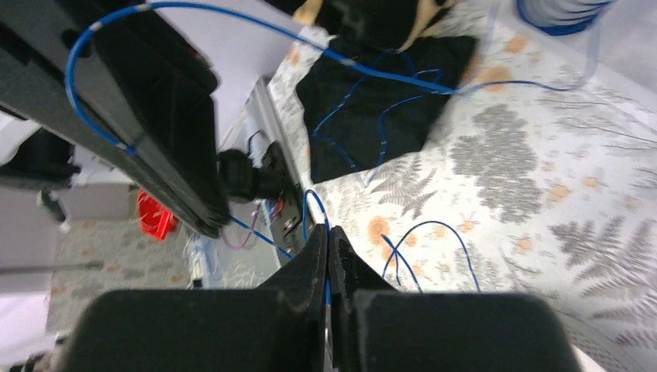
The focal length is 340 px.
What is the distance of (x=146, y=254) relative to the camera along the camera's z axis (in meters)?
2.263

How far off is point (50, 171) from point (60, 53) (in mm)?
393

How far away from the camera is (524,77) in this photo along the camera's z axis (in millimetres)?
349

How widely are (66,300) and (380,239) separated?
2.209 m

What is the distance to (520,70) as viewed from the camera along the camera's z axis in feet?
1.156

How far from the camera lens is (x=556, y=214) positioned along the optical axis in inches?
12.33

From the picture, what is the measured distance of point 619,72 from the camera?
288 millimetres

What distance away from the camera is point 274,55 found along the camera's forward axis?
0.791 m

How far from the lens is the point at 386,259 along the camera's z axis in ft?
1.510

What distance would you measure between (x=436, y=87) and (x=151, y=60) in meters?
0.335

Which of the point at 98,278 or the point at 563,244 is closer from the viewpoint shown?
the point at 563,244

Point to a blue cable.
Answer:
(305,209)

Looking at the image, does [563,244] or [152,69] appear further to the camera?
[563,244]

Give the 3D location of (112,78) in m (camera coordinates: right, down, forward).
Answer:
(-0.077, -0.039, 0.117)

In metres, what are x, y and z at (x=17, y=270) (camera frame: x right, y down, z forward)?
(-1.737, 0.443, 1.833)

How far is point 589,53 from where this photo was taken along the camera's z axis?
30.5 cm

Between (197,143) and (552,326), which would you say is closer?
(552,326)

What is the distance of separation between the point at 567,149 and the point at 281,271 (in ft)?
1.078

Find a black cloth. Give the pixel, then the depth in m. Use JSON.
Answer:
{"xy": [434, 116], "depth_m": 0.396}
